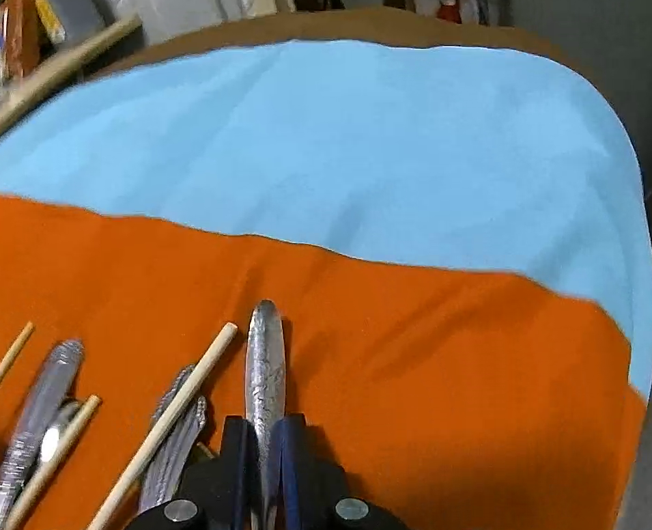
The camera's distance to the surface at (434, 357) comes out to 12.6 cm.
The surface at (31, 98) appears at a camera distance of 44.3 cm.
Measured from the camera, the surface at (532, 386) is 11.5 cm away.
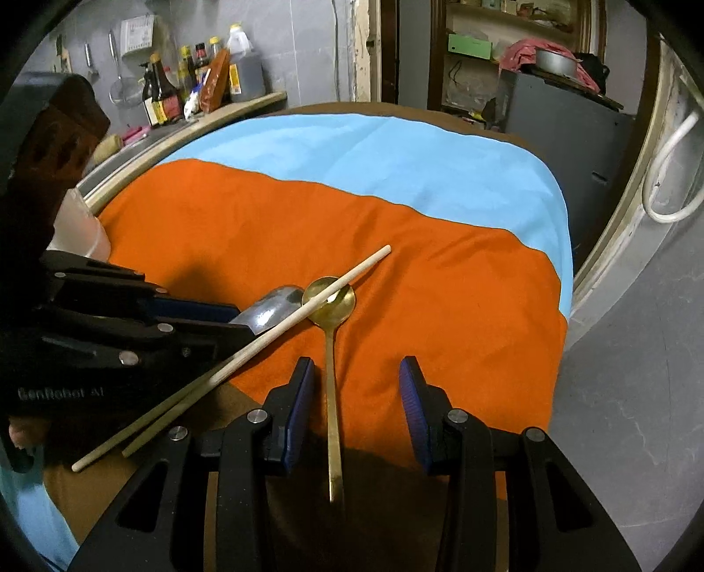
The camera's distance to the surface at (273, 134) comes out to 27.0 cm.
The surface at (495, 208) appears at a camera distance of 17.7 cm.
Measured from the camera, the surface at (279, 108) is 61.2 cm away.
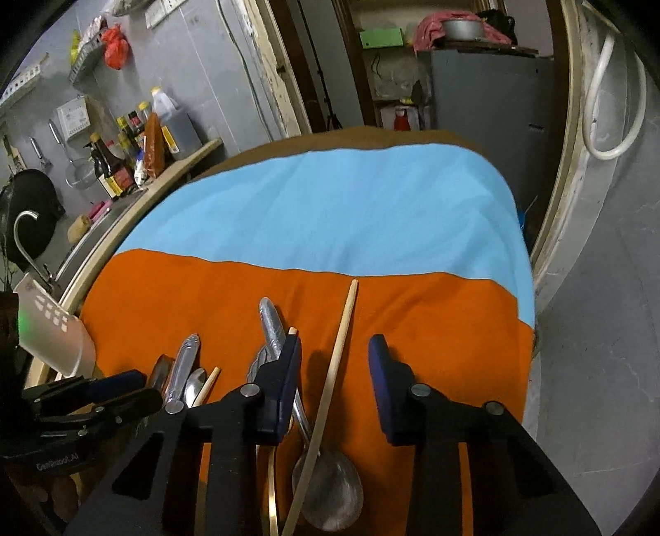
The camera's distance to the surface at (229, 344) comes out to 15.6 cm.
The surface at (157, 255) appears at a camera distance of 23.9 cm.
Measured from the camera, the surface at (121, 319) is 20.1 cm away.
